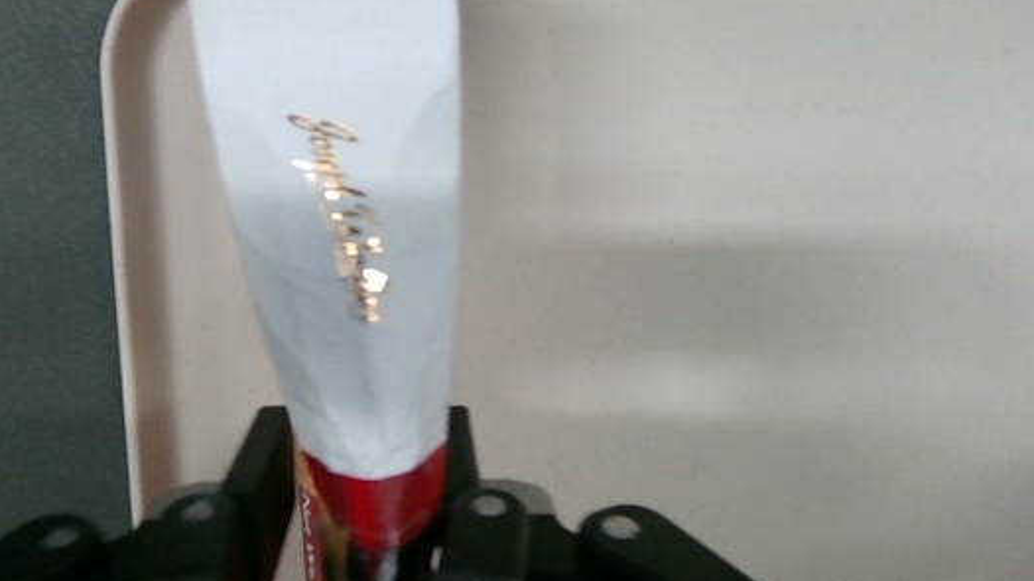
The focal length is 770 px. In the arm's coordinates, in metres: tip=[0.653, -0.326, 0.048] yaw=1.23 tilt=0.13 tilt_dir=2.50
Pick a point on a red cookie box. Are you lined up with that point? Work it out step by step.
Red cookie box: pixel (337, 162)
Where the gripper would land: (354, 436)
Offset right in the picture ≈ 0.000 m
Offset up in the picture ≈ 0.059 m
Picture right, in the arm's axes = (cos(yaw), sin(yaw)) = (cos(1.23), sin(1.23)) = (0.334, 0.942)
Picture up, in the arm's axes = (-sin(yaw), cos(yaw)) = (-0.942, 0.334)
Move = offset right × picture right + offset up × picture up = 0.000 × (0.334, 0.942) + 0.059 × (-0.942, 0.334) = (-0.056, 0.020) m
Goal = tip + move = (0.653, -0.326) + (-0.056, 0.020) = (0.597, -0.306) m
Distance to move = √((-0.056)² + 0.020²) = 0.059 m
Lined up (within 0.02 m)? 0.059 ≥ 0.02, so no
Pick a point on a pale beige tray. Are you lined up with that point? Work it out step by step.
Pale beige tray: pixel (721, 199)
Where the gripper would land: (354, 436)
Offset right in the picture ≈ 0.097 m
Offset up in the picture ≈ 0.047 m
Picture right, in the arm's axes = (cos(yaw), sin(yaw)) = (cos(1.23), sin(1.23)) = (0.334, 0.942)
Picture up, in the arm's axes = (-sin(yaw), cos(yaw)) = (-0.942, 0.334)
Move = offset right × picture right + offset up × picture up = 0.097 × (0.334, 0.942) + 0.047 × (-0.942, 0.334) = (-0.012, 0.107) m
Goal = tip + move = (0.653, -0.326) + (-0.012, 0.107) = (0.641, -0.219) m
Distance to move = √((-0.012)² + 0.107²) = 0.108 m
Lined up (within 0.02 m)? 0.108 ≥ 0.02, so no
